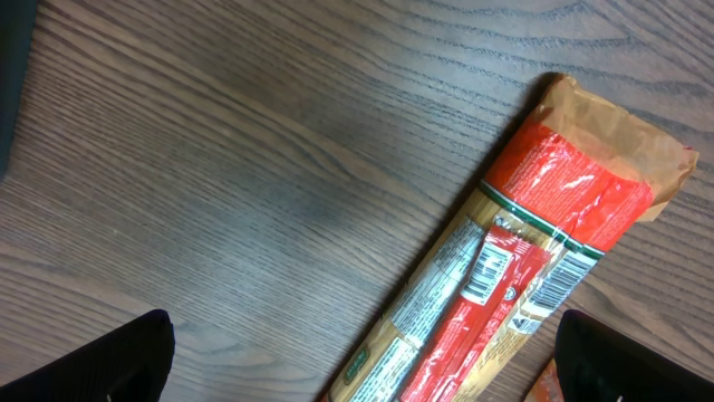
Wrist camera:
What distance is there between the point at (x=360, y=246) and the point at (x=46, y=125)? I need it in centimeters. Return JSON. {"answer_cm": 19.7}
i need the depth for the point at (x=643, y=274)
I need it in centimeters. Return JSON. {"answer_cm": 23.8}
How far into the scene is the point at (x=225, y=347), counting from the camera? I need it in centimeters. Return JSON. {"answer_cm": 26.2}
